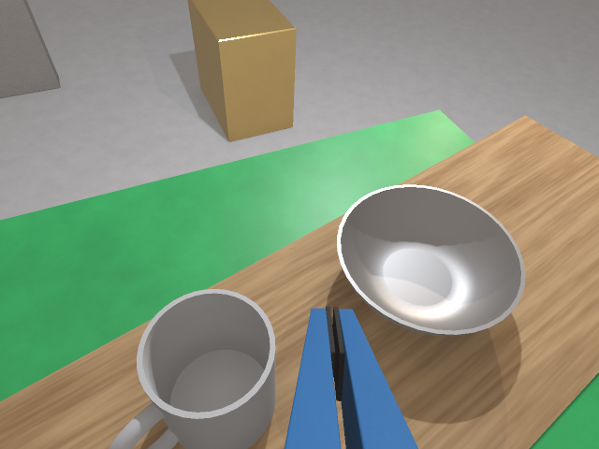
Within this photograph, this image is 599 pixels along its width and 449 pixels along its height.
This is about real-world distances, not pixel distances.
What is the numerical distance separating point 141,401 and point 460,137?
0.42 metres

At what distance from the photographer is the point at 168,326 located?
0.25 meters

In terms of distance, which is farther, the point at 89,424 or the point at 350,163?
the point at 350,163

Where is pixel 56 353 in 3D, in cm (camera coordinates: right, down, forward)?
(-17.5, 9.3, 30.9)

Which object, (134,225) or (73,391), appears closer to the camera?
(73,391)

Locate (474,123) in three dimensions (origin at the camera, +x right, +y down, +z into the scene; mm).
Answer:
(780, -449, 1909)

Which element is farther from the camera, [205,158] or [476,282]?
[205,158]

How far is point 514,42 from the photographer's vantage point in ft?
8.02

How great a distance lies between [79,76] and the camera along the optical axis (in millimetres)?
2030

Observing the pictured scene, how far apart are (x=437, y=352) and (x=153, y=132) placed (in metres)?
1.69

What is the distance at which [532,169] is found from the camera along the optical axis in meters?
0.46

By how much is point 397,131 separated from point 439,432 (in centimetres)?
32.8

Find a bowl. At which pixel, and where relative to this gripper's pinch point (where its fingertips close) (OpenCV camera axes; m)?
(430, 260), offset (0.105, 0.001, 0.244)

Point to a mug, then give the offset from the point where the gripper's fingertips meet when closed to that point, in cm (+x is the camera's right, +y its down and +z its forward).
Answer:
(206, 373), offset (-7.4, 7.4, 17.2)

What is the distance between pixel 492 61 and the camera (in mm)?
2290

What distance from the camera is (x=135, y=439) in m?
0.21

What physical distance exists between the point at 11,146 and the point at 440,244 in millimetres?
1841

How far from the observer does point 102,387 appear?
0.29m

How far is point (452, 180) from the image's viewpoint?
445 mm
